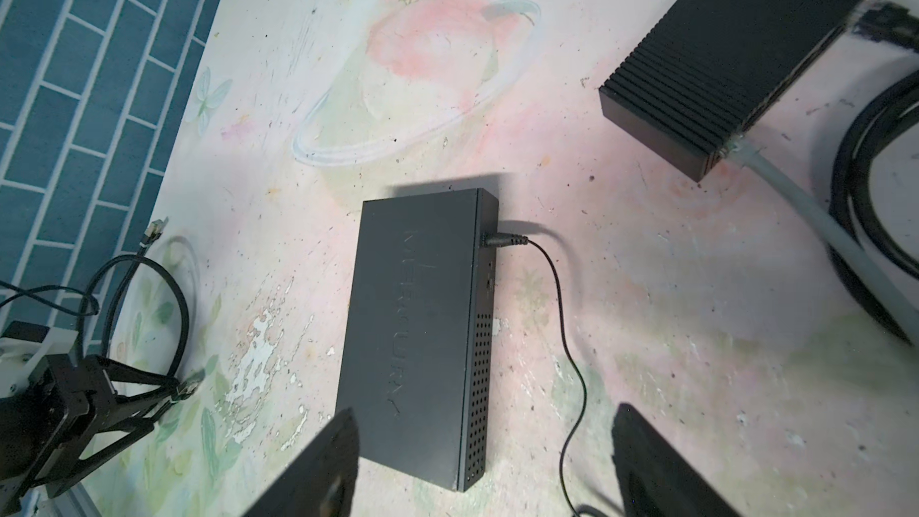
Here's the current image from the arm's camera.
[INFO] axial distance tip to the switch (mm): 102
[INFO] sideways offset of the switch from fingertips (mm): 38 to the left
